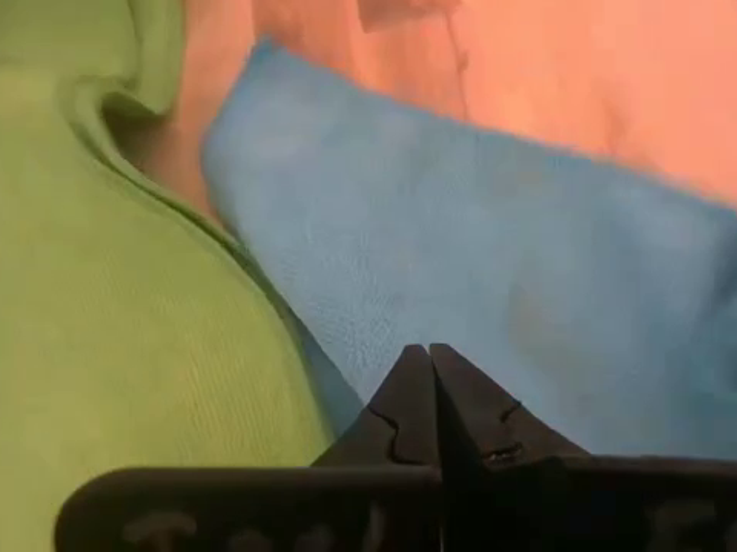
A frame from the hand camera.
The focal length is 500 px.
Does the surface at (679,503) appear closer to the camera than the surface at (487,420) in this picture? Answer: Yep
What distance is the surface at (129,23) from the camera at in meters? Answer: 0.209
Between the surface at (581,57) and the surface at (651,465), how far is it in meters? Answer: 0.170
How much distance lies between the surface at (613,180) and the surface at (129,23), point to point in meters? Answer: 0.201
Work out how far the surface at (613,180) is from the camera's viewpoint. Measure in meters. Answer: 0.154
Work out which of the surface at (651,465) and the surface at (581,57) is closer to the camera. Answer: surface at (651,465)
Tell me the distance between the camera and the surface at (731,137). Measure in meters. Answer: 0.156
